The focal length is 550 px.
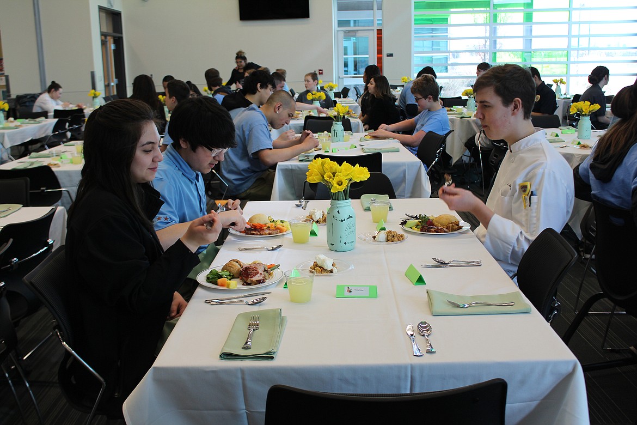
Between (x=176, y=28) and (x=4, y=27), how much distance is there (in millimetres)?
3949

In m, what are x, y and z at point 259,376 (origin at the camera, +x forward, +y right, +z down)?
(1.23, -0.13, 0.37)

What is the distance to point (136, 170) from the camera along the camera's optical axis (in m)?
1.71

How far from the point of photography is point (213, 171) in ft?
16.4

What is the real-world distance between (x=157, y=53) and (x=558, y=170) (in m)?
13.7

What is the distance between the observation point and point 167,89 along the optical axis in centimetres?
607

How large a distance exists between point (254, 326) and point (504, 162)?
1.56m

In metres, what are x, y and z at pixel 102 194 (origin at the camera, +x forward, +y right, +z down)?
(1.60, -0.63, -0.05)

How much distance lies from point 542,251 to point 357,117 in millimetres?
6075

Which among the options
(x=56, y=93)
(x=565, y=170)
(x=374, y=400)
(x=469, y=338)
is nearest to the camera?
(x=374, y=400)

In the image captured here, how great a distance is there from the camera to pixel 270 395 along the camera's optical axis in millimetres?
1037

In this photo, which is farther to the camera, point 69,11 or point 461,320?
point 69,11

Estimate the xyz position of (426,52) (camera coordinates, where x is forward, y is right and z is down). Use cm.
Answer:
(1403, 276, -410)

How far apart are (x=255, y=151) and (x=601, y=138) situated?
217 cm

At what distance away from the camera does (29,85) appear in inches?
480

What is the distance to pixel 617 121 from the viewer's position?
8.98 feet

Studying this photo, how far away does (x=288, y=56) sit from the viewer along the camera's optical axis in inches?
559

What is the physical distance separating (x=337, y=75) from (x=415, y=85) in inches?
384

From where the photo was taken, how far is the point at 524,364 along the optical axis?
1211 millimetres

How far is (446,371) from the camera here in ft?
3.99

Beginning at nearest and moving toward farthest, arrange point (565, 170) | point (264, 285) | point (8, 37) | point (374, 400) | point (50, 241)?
point (374, 400) → point (264, 285) → point (565, 170) → point (50, 241) → point (8, 37)

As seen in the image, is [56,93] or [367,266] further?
[56,93]

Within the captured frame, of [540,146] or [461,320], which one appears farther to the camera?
[540,146]
